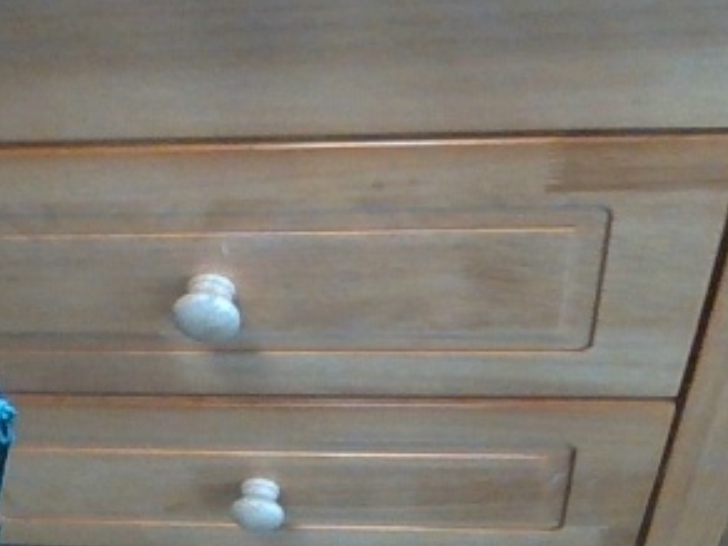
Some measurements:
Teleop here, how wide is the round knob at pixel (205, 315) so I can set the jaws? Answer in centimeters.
2.3 cm
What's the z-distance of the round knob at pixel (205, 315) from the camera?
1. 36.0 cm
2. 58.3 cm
1
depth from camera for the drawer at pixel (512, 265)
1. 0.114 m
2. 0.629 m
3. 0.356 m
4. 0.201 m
3
